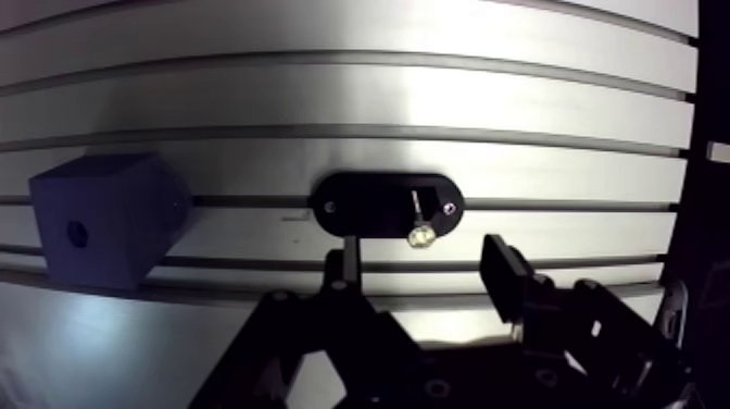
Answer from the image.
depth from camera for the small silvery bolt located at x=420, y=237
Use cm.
24.6 cm
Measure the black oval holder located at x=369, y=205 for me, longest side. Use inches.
4.1 in
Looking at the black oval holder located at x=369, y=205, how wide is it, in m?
0.043 m
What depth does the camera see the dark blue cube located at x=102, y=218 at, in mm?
221 mm
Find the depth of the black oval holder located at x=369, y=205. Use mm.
277 mm
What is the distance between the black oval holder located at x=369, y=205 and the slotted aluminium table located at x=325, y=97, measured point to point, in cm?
7.7 cm
